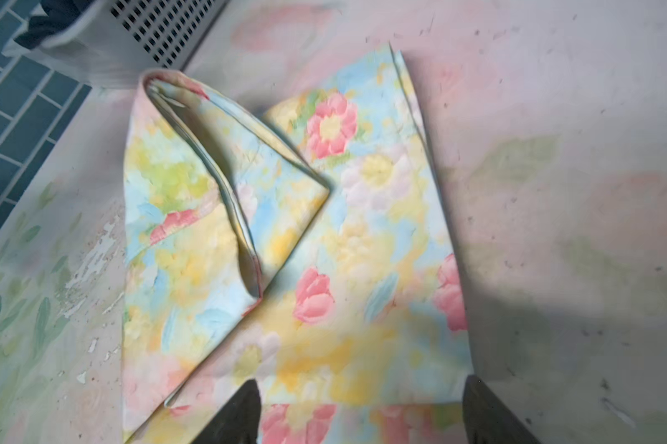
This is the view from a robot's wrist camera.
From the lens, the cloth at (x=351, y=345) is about 6.2 inches away.
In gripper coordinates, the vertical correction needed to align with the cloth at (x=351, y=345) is 1.4 inches down.
